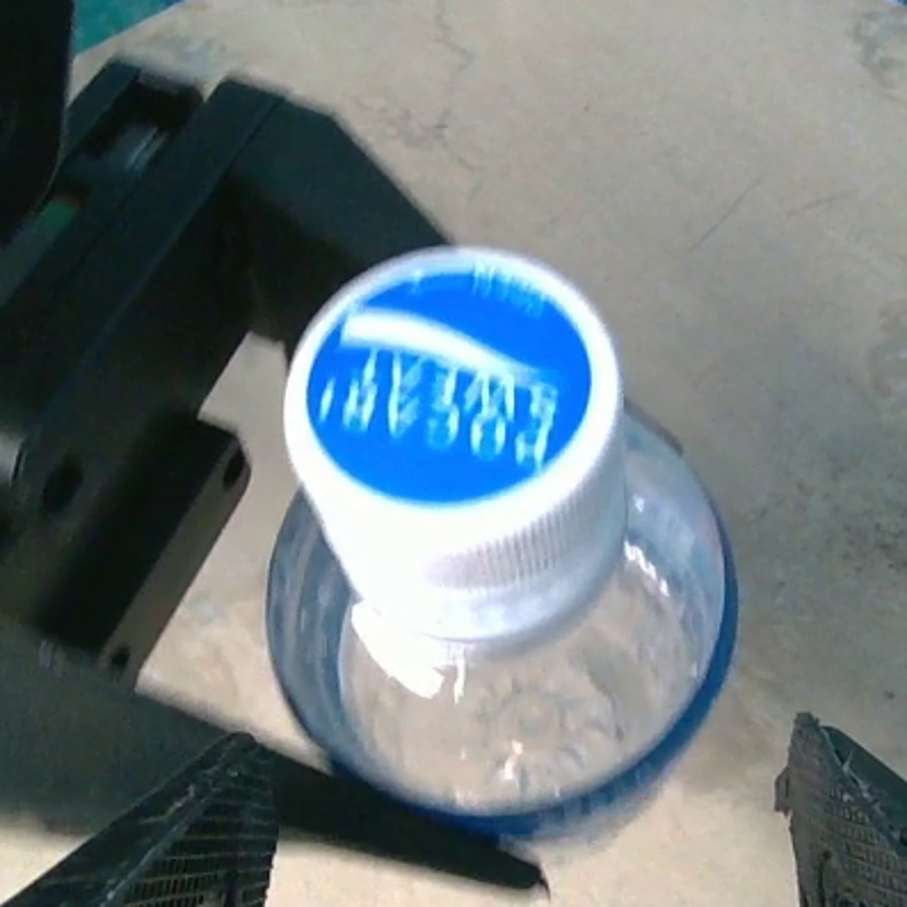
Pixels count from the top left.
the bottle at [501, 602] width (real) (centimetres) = 5.9
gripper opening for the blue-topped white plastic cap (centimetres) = 2.8
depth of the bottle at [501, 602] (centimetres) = 8.4
